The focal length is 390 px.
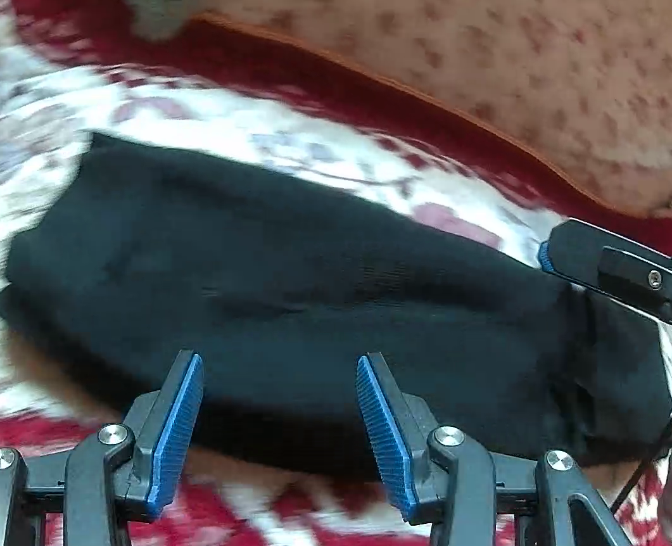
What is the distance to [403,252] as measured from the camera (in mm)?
200

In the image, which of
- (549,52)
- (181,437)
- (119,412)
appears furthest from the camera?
(549,52)

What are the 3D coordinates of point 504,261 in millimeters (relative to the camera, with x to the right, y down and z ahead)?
(100, -6, 215)

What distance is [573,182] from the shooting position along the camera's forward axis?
487 millimetres

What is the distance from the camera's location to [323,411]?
0.140 m

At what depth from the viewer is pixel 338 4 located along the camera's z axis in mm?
355

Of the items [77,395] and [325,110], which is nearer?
[77,395]

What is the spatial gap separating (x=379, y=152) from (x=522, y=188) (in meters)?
0.199

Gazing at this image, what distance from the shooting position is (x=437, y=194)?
0.316 metres

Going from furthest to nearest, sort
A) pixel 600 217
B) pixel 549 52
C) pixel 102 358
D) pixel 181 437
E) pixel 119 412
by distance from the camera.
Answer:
pixel 600 217 → pixel 549 52 → pixel 119 412 → pixel 102 358 → pixel 181 437

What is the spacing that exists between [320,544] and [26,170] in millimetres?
273

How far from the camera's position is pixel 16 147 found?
0.651 feet

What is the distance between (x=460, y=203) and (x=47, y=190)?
0.313m

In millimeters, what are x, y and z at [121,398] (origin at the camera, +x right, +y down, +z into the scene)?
(-81, 49, 128)

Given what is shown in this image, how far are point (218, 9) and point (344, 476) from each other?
436 millimetres

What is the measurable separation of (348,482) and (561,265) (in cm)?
12.7

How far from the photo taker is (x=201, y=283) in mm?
157

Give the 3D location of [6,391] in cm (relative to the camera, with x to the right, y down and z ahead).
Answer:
(-14.4, 5.5, 12.2)

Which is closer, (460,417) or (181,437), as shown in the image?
(181,437)

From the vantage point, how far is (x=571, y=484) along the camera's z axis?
0.063 meters

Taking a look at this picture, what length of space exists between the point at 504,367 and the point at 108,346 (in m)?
0.181

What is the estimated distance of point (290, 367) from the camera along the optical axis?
0.150 metres

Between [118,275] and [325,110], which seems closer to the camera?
[118,275]
